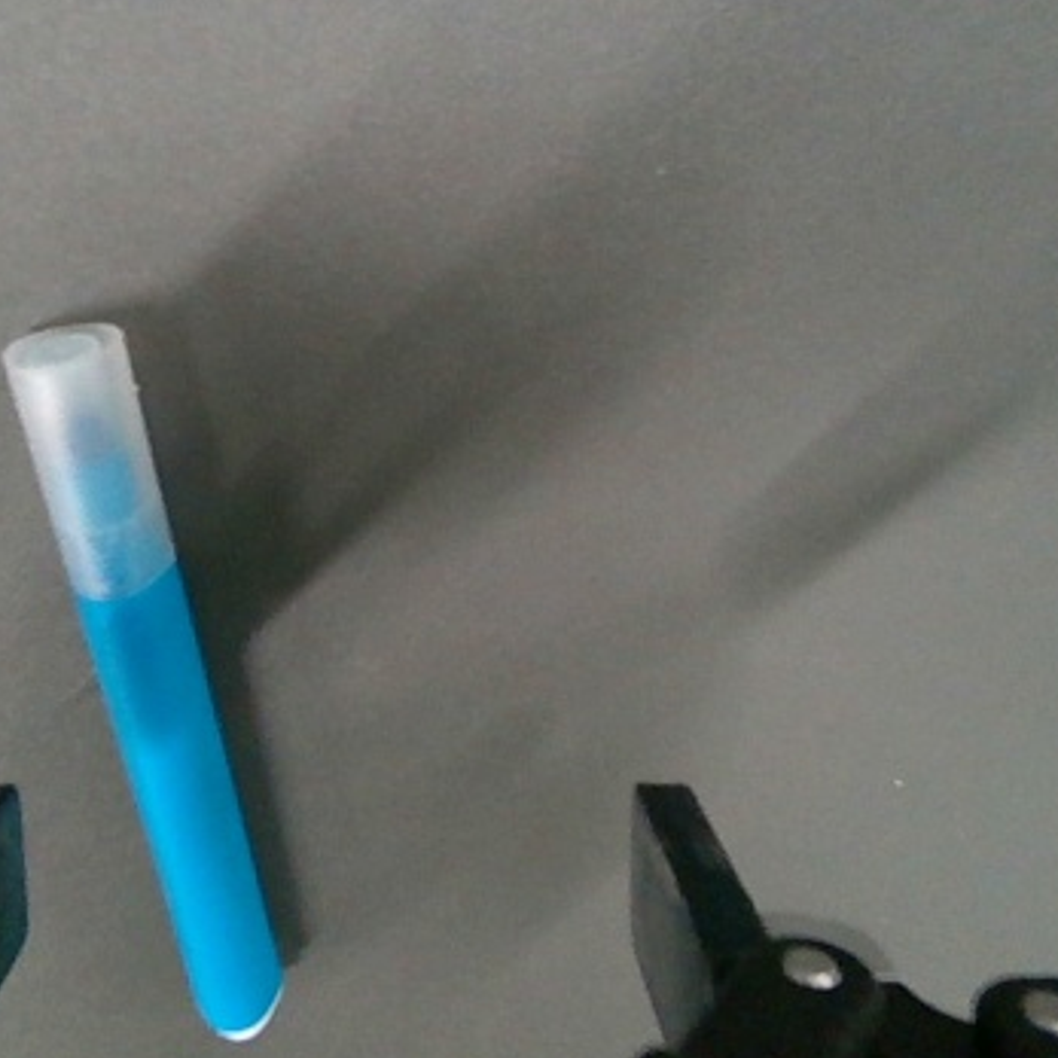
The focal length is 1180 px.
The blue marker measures 1.5 centimetres across.
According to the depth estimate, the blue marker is 16.8 centimetres from the camera.
